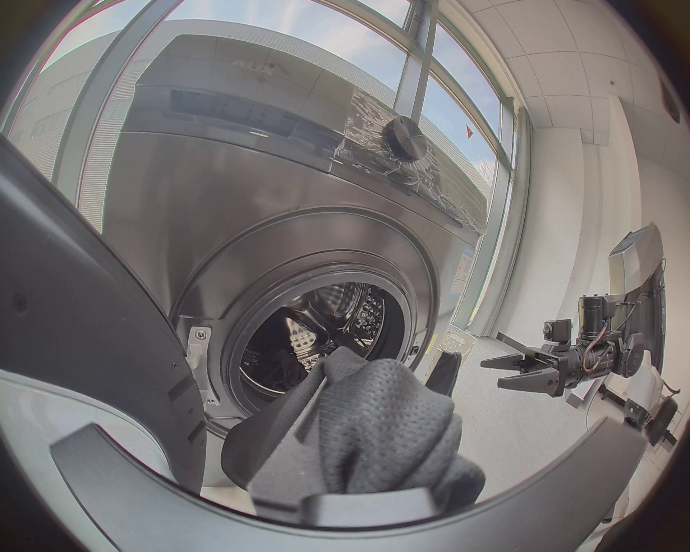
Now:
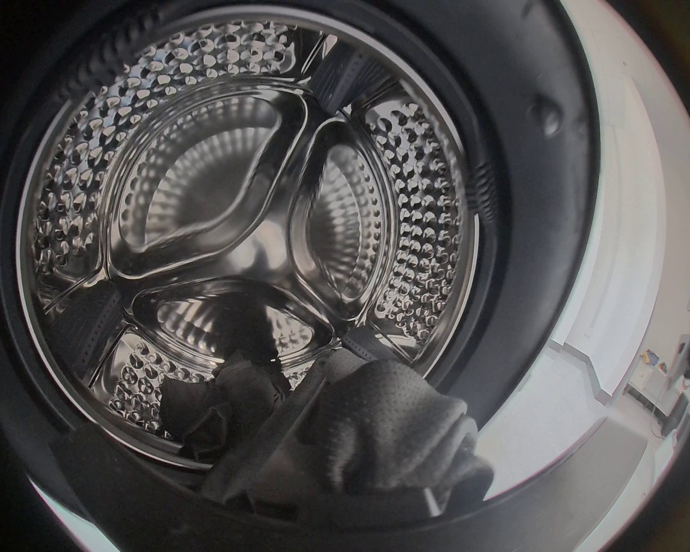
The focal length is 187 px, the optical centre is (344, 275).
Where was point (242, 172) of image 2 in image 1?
hidden
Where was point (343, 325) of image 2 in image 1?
[335, 332]
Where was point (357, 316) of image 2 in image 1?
[343, 327]
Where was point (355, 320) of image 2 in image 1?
[342, 329]
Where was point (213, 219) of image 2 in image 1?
hidden
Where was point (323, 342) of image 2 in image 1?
[322, 342]
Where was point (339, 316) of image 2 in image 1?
[332, 326]
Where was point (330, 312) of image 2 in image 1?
[327, 324]
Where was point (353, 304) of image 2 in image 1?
[341, 319]
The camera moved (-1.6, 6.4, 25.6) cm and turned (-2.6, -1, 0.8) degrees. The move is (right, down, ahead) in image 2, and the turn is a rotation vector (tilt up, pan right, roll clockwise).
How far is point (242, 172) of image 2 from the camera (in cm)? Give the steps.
In image 1: hidden, so can't triangulate
Depth by eye ~ 20.9 cm
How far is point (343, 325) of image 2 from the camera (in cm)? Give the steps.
In image 1: (335, 332)
Lens distortion: small
Without the rotation = (335, 332) rotated by (2.6, 1, -0.8) degrees = (339, 323)
Shift in x = 339 - 343 = -4 px, too small to triangulate
Depth by eye ~ 39.0 cm
